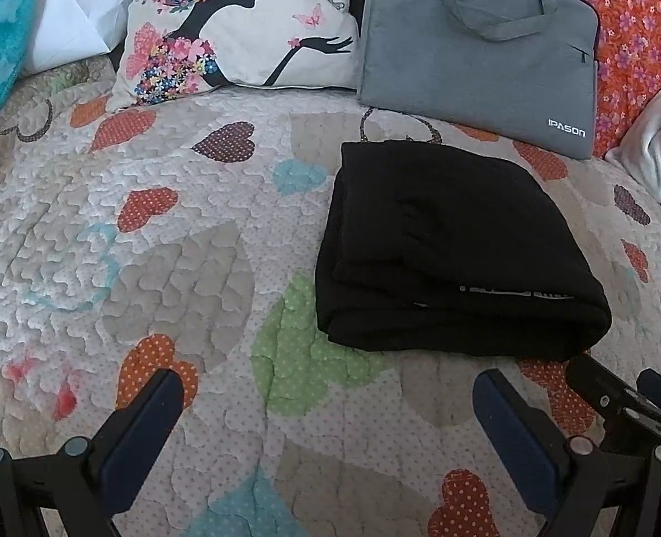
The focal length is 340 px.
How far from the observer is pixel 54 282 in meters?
0.215

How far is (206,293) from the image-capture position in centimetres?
22.8

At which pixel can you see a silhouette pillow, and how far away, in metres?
[241,9], 0.340 metres

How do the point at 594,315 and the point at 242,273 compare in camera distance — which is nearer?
the point at 594,315

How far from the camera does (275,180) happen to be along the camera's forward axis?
1.035ft

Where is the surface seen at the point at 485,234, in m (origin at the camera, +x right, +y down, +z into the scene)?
(0.100, -0.022, 0.206)

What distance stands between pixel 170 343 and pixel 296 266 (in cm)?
10.4

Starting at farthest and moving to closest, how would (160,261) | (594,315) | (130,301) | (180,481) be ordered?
(160,261), (130,301), (594,315), (180,481)

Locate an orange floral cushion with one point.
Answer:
[638, 20]

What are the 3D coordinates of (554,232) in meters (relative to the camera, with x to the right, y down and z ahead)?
(0.174, -0.028, 0.226)

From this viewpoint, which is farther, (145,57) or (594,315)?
(145,57)

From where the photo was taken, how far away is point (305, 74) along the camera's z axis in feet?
1.313

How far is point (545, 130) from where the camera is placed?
397 millimetres

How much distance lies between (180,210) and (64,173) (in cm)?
18.5

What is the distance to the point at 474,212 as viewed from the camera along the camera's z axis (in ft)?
0.718

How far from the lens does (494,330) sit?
191 millimetres

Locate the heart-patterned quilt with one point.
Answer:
[163,283]

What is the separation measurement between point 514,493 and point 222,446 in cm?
16.4

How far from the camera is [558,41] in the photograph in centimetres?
34.5

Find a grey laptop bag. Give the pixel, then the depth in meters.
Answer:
(482, 43), 0.363 meters
